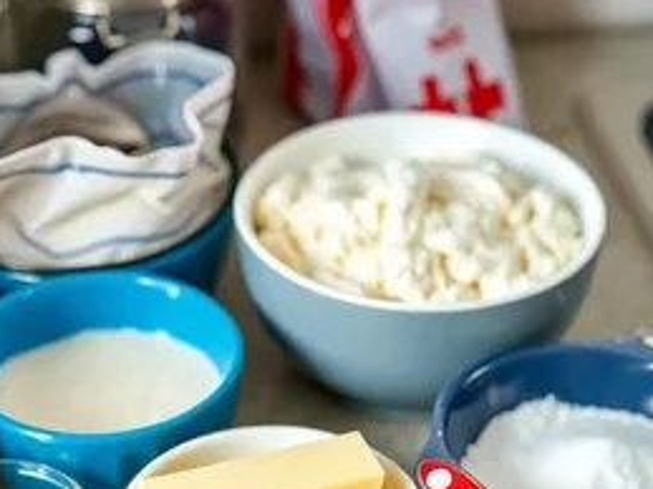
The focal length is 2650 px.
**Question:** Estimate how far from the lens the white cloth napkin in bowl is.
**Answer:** The depth is 114.0 cm.

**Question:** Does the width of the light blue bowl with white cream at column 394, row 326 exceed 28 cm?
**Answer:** No.

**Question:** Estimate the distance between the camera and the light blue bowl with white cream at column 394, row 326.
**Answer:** The camera is 112.1 cm from the light blue bowl with white cream at column 394, row 326.

